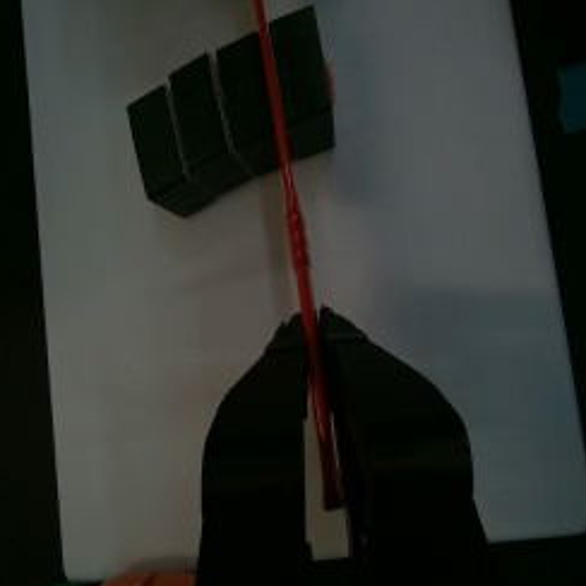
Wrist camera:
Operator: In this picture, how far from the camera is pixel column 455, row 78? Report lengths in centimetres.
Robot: 17.0
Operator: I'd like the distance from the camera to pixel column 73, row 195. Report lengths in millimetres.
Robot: 207
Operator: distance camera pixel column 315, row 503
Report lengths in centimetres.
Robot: 17.3
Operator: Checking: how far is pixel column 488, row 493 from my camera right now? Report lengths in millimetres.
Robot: 160
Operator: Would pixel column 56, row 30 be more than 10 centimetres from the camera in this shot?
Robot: yes
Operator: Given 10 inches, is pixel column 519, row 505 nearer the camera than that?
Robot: yes
